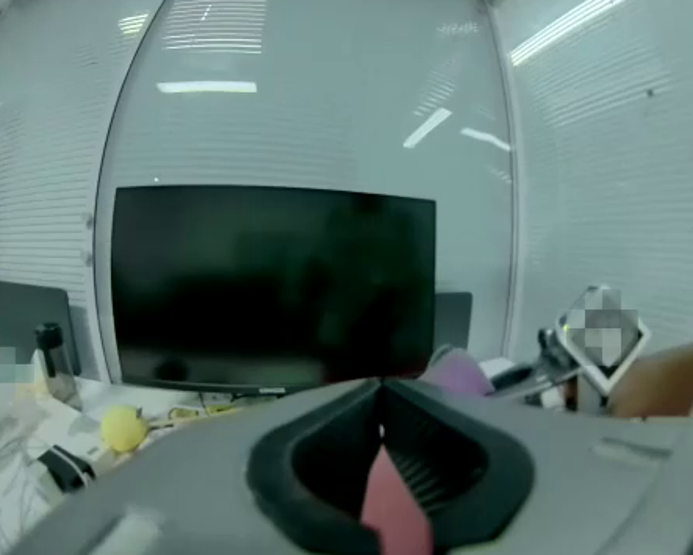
Input: Report the depth value at the spot at pixel [179, 127]. Reply in plain English.
Output: Approximately 475 mm.
Input: Depth to the spot at pixel [307, 197], please. Reply in plain English.
Output: It's roughly 406 mm from the lens.
Input: I need to know if the spot at pixel [435, 71] is closer than 1000 mm to the camera. True or false?
Output: True
Input: depth from camera for the spot at pixel [340, 310]
Reply in plain English.
Output: Approximately 428 mm.
